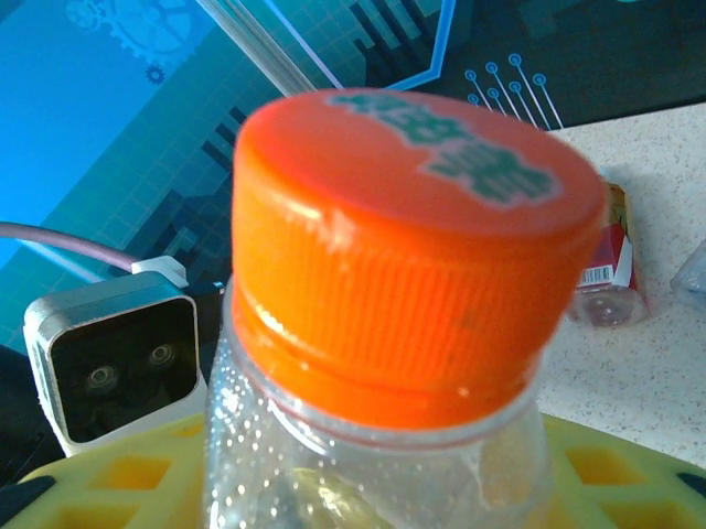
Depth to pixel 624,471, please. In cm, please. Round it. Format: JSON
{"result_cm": 7}
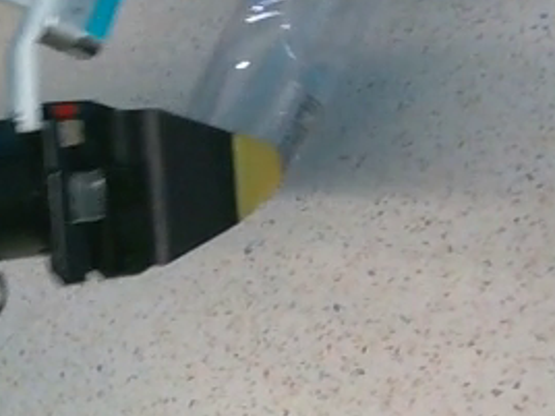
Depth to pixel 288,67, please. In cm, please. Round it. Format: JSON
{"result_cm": 34}
